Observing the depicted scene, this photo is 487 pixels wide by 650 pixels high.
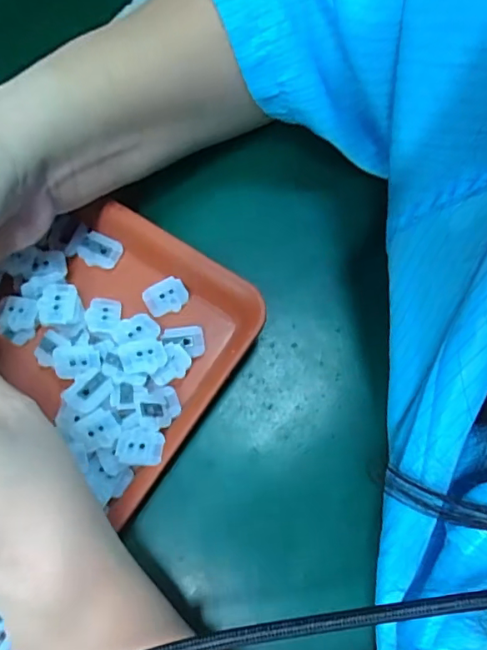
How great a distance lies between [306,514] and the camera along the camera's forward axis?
23.6 centimetres

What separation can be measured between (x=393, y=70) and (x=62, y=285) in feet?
0.590

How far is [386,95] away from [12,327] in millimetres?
209

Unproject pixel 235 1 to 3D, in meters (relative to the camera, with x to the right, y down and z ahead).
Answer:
(-0.005, -0.131, 0.258)

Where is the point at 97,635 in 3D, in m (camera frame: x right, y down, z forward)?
(-0.050, 0.106, 0.150)

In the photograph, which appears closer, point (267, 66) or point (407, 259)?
point (407, 259)

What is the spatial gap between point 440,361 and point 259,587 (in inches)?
5.06

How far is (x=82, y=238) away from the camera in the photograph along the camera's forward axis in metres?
0.282

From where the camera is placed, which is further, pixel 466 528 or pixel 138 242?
pixel 138 242

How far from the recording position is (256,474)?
24.3cm

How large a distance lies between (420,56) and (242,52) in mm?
78

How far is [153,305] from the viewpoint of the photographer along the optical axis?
0.273 metres

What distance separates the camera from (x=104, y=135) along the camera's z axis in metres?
0.239

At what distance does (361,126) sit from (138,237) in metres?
0.125

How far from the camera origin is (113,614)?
0.154m

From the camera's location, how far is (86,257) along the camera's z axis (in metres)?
0.280

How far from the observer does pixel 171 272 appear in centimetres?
27.9

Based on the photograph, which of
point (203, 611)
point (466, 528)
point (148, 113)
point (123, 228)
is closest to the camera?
point (466, 528)

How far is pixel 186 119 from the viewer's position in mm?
266

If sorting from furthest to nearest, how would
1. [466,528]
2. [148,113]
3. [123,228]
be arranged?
[123,228]
[148,113]
[466,528]

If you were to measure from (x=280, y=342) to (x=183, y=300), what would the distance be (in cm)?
5.5

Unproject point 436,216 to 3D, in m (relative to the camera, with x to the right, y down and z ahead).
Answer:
(0.076, -0.038, 0.222)

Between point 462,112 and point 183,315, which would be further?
point 183,315
